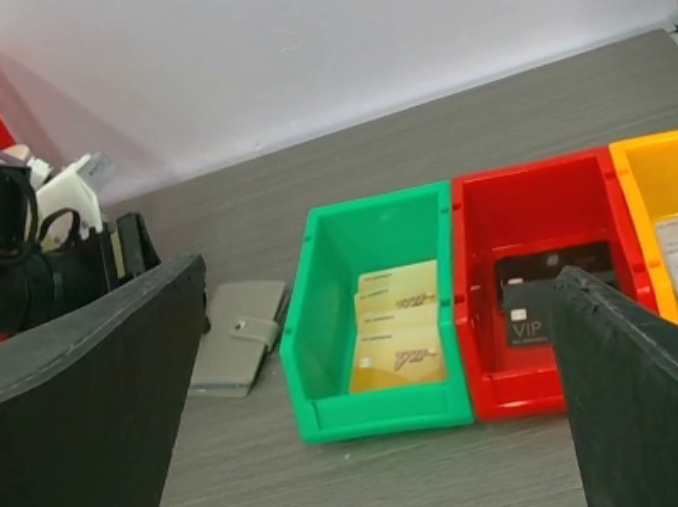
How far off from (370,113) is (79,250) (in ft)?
1.295

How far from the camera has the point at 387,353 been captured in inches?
20.31

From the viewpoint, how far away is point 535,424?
438 millimetres

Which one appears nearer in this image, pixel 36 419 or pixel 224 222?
pixel 36 419

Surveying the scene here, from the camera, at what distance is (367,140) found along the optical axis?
73.8 cm

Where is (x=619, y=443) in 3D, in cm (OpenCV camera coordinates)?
(4.5, 3.0, 10.6)

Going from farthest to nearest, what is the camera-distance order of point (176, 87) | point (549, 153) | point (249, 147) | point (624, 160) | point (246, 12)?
point (249, 147) > point (176, 87) > point (246, 12) > point (549, 153) > point (624, 160)

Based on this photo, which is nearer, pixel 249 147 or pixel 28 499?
pixel 28 499

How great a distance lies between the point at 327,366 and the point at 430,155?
27.6 cm

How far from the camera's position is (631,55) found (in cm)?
66.8

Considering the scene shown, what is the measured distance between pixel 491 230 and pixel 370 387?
155mm

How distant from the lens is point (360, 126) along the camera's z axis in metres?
0.762

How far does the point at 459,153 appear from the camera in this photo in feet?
2.168

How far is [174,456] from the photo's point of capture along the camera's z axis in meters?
0.535

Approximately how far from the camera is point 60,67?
2.500ft

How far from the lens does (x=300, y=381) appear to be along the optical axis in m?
0.458

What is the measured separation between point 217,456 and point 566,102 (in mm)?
463

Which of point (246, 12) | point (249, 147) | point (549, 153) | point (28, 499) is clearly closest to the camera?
point (28, 499)

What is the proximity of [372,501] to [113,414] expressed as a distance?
1.216 feet

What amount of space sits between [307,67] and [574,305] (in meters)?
0.670

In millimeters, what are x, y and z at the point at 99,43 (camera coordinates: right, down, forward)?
(-265, -234, 740)

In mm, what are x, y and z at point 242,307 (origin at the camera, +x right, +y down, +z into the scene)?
(-85, 47, 613)
